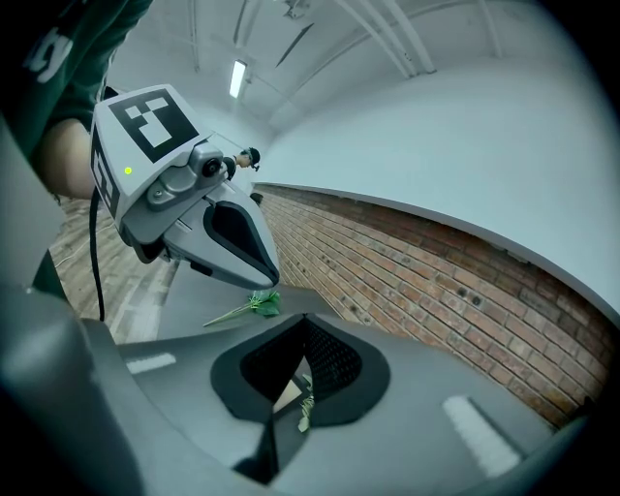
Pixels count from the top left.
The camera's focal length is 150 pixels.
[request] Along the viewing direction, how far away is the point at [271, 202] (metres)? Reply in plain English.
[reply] Looks like 2.23 meters.
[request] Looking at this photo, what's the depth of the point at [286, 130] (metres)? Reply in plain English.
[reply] Around 2.97 meters.
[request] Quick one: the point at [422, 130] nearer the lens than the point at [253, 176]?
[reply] Yep
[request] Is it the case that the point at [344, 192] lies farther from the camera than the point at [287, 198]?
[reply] Nope
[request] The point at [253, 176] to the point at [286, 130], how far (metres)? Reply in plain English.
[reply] The distance is about 1.44 meters.
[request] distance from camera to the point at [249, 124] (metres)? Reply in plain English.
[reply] I'd say 3.13 meters.
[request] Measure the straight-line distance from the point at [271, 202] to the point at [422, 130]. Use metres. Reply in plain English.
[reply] They're about 2.04 meters apart.
